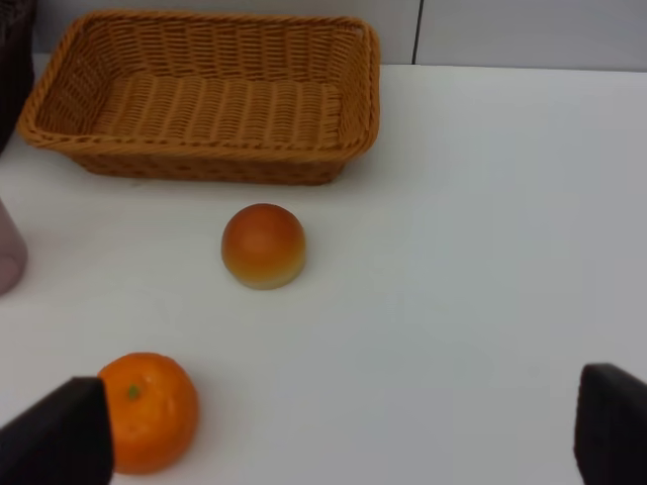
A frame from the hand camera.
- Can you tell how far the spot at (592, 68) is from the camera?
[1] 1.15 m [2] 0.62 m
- 2
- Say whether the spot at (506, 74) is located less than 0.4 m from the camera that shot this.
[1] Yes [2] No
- 2
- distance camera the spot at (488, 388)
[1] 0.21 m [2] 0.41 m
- 2
